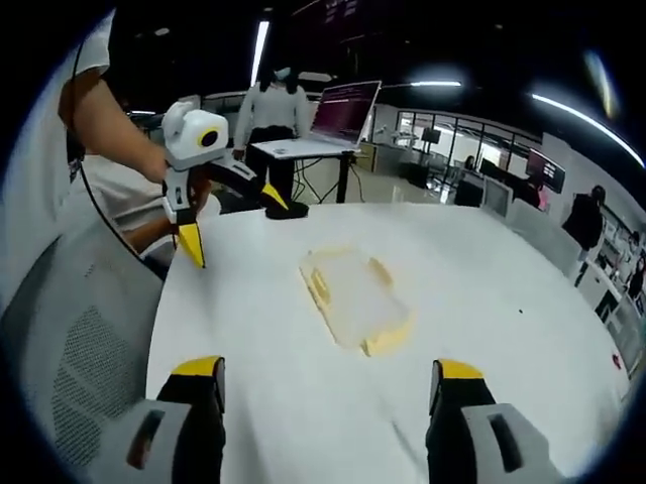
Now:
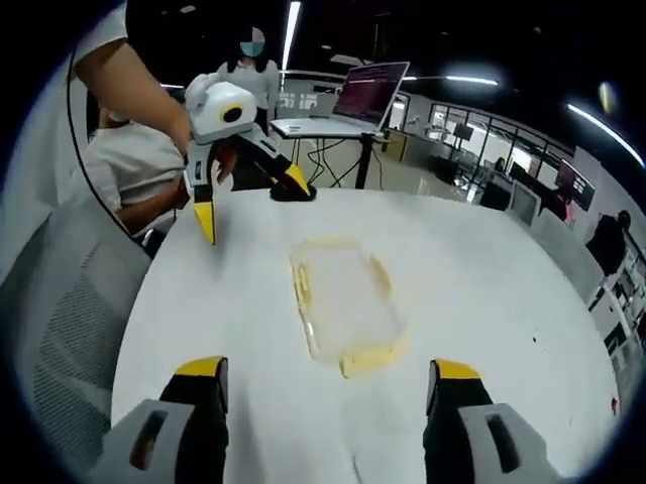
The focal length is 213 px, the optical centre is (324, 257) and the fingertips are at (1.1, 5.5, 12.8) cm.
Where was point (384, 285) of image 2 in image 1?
[386, 281]
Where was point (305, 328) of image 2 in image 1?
[326, 321]
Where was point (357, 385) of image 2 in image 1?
[379, 361]
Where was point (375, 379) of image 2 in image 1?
[394, 355]
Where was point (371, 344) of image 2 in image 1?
[384, 328]
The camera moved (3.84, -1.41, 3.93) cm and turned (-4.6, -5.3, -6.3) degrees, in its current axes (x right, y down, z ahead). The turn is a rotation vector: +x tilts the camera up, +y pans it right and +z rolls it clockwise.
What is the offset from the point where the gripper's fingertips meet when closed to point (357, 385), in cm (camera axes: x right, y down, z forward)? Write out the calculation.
Same point in image 1: (379, 361)
Lens distortion: too large to triangulate
Depth by eye ≈ 16.7 cm
Right of the camera ≈ 3.0 cm
Down from the camera ≈ 11.7 cm
Offset = (right, down, depth) - fingertips = (3.0, 11.7, 16.7) - (1.1, 5.5, 12.8) = (1.9, 6.2, 3.9) cm
If I closed now, would that point be between the fingertips? no
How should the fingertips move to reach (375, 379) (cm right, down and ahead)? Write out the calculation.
Same point in image 1: (394, 355)
Lens distortion: too large to triangulate
Depth by eye ≈ 17.3 cm
Right of the camera ≈ 4.8 cm
Down from the camera ≈ 11.5 cm
Offset = (right, down, depth) - fingertips = (4.8, 11.5, 17.3) - (1.1, 5.5, 12.8) = (3.7, 6.0, 4.5) cm
If I closed now, would that point be between the fingertips? no
